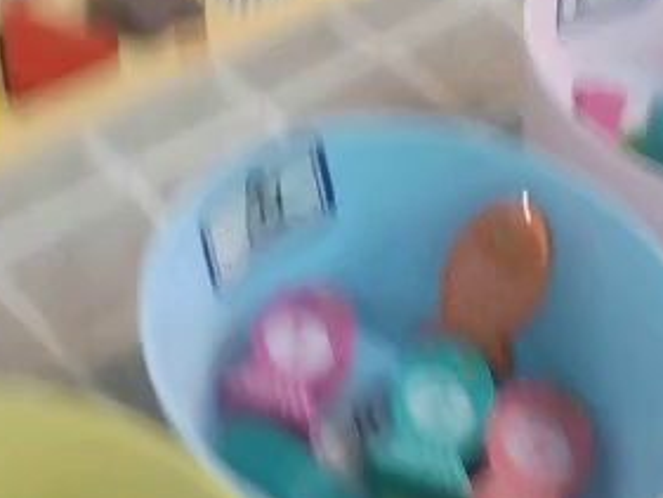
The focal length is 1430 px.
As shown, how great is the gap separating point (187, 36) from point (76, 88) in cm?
4.4

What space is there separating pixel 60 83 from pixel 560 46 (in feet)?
0.495

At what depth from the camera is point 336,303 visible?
352 mm

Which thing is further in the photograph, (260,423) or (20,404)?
(260,423)

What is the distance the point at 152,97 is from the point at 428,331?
0.123m

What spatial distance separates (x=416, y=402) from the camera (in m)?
0.336

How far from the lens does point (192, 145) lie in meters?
0.415

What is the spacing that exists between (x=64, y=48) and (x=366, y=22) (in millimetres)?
98

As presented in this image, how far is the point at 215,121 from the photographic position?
423 millimetres

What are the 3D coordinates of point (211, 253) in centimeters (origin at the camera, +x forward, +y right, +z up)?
(32.8, -2.8, -0.1)

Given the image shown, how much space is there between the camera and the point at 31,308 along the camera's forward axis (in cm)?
36.8

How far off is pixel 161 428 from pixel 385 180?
0.081 m

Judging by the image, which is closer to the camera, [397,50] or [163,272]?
[163,272]

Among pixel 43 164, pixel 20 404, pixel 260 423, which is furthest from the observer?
pixel 43 164

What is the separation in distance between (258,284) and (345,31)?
0.141 meters

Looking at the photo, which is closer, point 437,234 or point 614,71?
point 437,234

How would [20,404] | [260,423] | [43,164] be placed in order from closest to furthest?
[20,404]
[260,423]
[43,164]

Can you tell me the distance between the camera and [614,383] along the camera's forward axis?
0.335m

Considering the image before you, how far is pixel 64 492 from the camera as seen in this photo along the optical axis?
0.284 meters

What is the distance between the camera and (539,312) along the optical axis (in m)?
0.350

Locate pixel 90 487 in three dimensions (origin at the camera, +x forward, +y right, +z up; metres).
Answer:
(0.282, -0.047, -0.047)

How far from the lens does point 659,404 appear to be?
32.1 cm

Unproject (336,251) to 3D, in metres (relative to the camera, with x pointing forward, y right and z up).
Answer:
(0.354, 0.001, -0.001)
